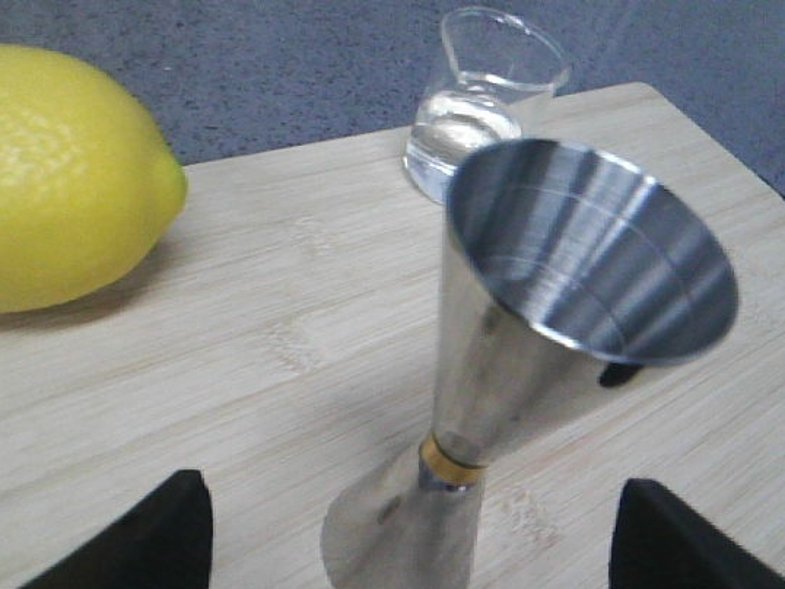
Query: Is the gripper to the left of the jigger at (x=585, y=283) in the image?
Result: Yes.
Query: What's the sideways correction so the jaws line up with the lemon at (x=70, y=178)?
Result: 7.8 cm to the left.
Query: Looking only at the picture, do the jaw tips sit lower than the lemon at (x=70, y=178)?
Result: Yes.
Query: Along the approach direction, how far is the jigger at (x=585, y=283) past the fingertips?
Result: 3.2 cm.
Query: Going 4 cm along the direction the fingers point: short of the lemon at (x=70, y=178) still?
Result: Yes.
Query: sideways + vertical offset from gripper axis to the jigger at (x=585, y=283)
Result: 3.2 cm to the right, 3.1 cm up.
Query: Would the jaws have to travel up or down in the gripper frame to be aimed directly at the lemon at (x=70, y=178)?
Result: Up.
